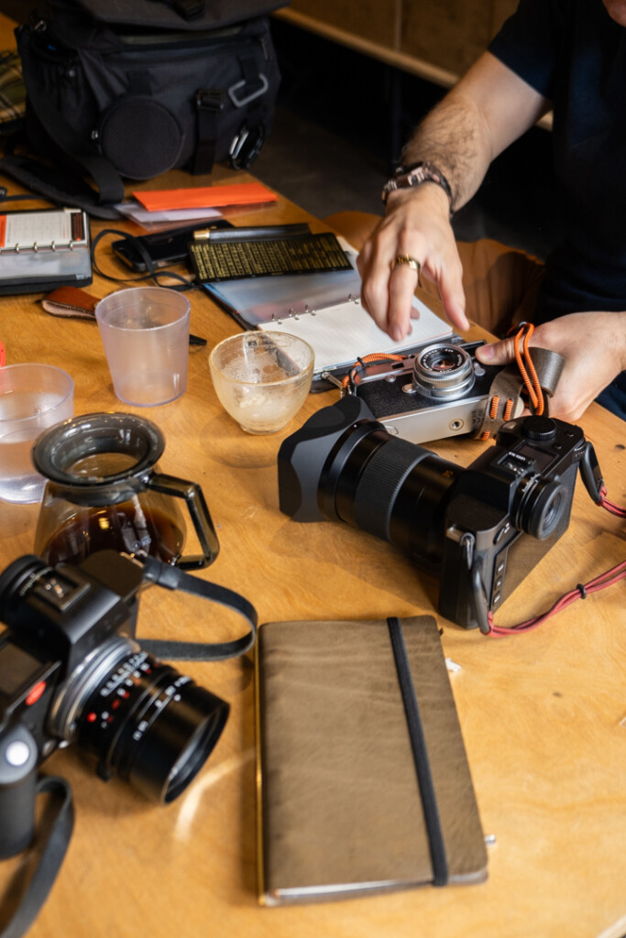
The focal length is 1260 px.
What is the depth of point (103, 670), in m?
0.739
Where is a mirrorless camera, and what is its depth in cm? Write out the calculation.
Pixel: (441, 497)
Endpoints: (278, 466), (568, 522)
Apparent size = sqrt((568 - 278)^2 + (522 - 466)^2) = 295 px
True size ≈ 20.1 cm
Distance from the camera = focal length * true size / apparent size = 1260 * 20.1 / 295 = 85.9 cm
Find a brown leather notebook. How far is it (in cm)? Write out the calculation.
Pixel: (360, 762)
Endpoints: (341, 621), (378, 891)
Apparent size = sqrt((378 - 341)^2 + (891 - 621)^2) = 273 px
True size ≈ 16.2 cm
Distance from the camera = focal length * true size / apparent size = 1260 * 16.2 / 273 = 74.8 cm
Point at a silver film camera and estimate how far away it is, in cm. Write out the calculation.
Pixel: (428, 390)
Endpoints: (349, 392), (518, 398)
Apparent size = sqrt((518 - 349)^2 + (398 - 392)^2) = 169 px
True size ≈ 13.1 cm
Distance from the camera = focal length * true size / apparent size = 1260 * 13.1 / 169 = 97.7 cm
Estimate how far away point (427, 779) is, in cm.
74.4
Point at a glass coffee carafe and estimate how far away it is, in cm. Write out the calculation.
Pixel: (115, 495)
Endpoints: (34, 447), (218, 550)
Apparent size = sqrt((218 - 34)^2 + (550 - 447)^2) = 211 px
True size ≈ 14.0 cm
Distance from the camera = focal length * true size / apparent size = 1260 * 14.0 / 211 = 83.6 cm
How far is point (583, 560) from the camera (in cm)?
90.0
